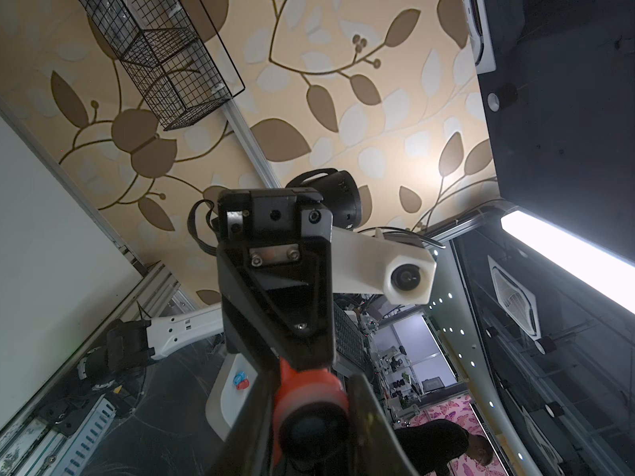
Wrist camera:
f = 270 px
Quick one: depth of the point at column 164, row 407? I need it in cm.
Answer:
58.9 centimeters
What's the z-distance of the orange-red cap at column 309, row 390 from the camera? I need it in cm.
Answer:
8.5 centimeters
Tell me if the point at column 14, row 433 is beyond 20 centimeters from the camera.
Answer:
yes
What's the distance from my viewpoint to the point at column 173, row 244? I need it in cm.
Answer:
74.7 centimeters
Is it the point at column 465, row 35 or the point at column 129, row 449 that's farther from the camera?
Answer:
the point at column 465, row 35
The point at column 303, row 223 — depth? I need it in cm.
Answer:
16.5 centimeters
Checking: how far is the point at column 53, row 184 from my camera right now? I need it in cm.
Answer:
56.0 centimeters
